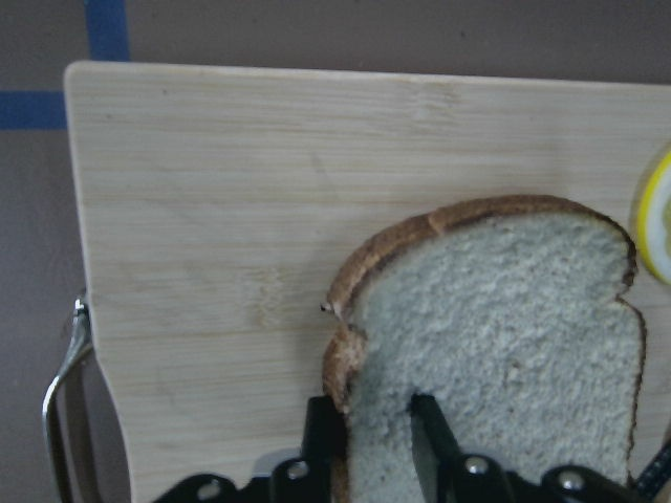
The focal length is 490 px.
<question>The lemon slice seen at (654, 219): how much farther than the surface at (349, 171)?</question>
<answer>0.022 metres</answer>
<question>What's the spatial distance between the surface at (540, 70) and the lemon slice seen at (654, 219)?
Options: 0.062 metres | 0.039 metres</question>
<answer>0.062 metres</answer>
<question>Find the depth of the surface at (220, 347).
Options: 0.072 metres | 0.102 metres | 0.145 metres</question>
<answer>0.145 metres</answer>
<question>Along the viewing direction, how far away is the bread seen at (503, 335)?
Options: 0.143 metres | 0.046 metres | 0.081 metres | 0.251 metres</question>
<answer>0.143 metres</answer>
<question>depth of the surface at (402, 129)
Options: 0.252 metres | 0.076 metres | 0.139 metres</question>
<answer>0.139 metres</answer>
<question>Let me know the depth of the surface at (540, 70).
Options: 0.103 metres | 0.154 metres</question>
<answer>0.154 metres</answer>
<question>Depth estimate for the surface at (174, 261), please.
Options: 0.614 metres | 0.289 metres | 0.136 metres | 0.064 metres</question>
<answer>0.136 metres</answer>
